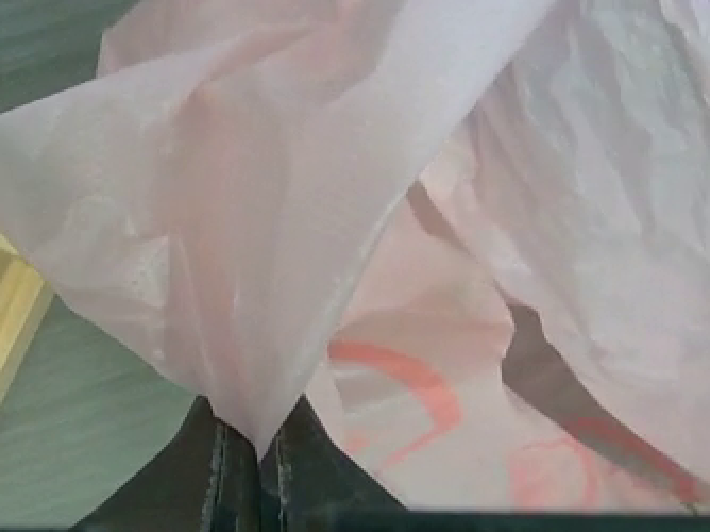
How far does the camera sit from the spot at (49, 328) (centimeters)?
Estimated at 39.5 centimeters.
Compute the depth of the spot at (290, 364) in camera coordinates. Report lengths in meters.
It's about 0.113 meters away.
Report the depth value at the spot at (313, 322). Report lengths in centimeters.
Maybe 11.2 centimeters.
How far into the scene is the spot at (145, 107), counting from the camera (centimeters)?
The spot at (145, 107) sits about 12.6 centimeters away.
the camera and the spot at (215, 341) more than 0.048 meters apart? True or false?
True
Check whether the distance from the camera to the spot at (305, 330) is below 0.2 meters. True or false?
True
